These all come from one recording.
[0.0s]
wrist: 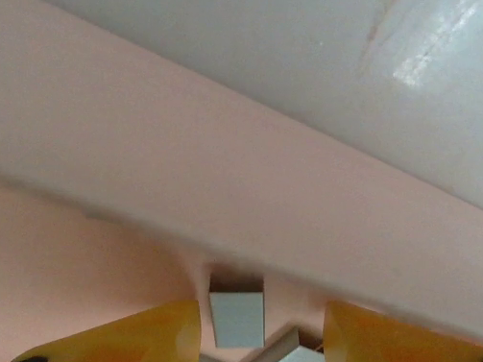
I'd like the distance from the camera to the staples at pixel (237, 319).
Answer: 92 millimeters
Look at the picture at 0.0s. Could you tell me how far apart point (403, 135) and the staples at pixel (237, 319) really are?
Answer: 57 millimeters
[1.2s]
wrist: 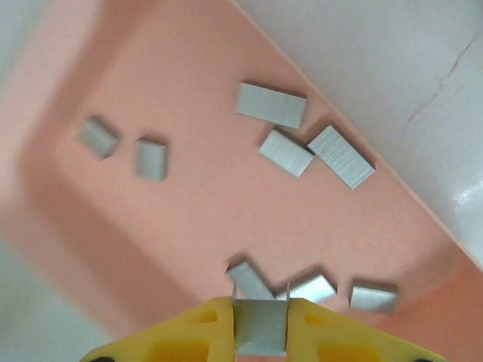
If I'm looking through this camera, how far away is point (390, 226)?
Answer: 156 millimeters
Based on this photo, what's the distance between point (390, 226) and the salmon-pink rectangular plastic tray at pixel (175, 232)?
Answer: 99 millimeters
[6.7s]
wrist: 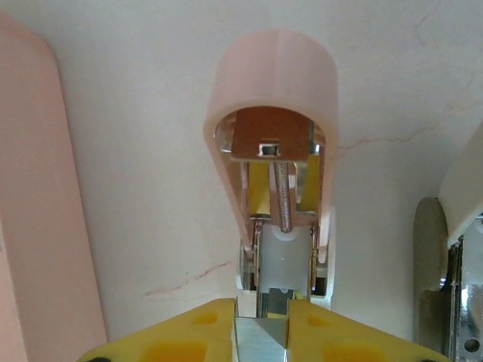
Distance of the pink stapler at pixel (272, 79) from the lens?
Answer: 56 millimeters
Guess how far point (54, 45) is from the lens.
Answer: 136 millimeters
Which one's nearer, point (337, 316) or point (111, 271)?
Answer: Point (337, 316)
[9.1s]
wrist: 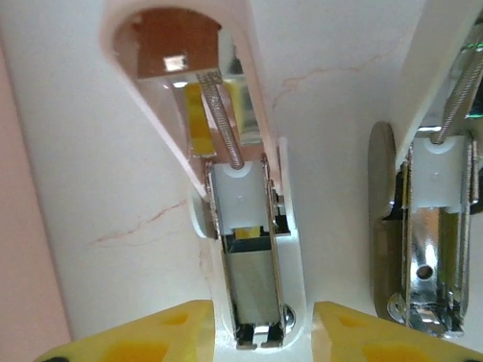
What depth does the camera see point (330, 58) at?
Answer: 112 millimeters
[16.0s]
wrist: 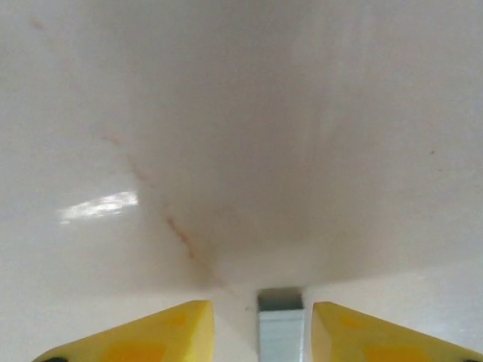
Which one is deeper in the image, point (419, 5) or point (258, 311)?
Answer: Point (258, 311)
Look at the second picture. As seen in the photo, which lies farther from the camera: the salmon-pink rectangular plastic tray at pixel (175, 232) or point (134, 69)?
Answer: The salmon-pink rectangular plastic tray at pixel (175, 232)
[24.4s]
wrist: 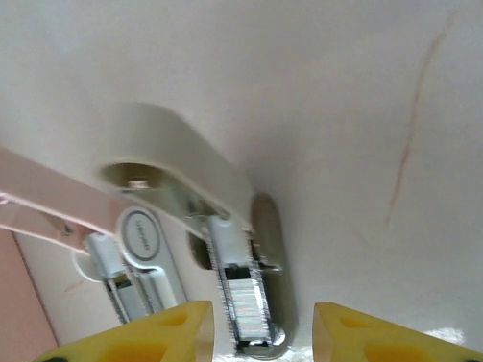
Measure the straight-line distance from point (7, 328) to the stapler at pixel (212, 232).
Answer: 114 millimeters
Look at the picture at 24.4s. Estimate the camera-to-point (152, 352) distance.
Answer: 71 millimeters
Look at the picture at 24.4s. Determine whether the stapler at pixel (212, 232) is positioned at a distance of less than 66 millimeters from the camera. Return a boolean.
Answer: False
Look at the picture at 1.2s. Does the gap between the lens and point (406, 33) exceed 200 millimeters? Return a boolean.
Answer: False
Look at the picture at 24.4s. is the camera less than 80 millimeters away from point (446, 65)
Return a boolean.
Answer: False
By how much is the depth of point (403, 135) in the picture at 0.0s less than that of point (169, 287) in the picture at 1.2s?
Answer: 120 millimeters
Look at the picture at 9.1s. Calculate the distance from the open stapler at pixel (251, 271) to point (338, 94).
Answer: 58 millimeters
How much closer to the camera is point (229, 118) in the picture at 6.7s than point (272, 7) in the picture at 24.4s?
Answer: 78 millimeters
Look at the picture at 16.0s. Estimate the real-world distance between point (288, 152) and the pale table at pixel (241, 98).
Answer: 16 millimeters
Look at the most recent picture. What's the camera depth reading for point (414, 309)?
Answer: 131 millimeters
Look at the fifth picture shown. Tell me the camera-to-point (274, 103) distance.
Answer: 78 millimeters
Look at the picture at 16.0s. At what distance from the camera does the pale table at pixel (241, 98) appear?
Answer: 78 millimeters
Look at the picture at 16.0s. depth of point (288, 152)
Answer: 84 millimeters
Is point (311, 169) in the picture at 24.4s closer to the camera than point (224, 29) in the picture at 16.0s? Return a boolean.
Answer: False
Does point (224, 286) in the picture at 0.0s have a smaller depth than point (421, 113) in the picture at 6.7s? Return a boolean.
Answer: True
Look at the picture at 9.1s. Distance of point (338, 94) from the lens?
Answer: 113 millimeters
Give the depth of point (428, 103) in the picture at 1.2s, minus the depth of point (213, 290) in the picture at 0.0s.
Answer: 48 millimeters
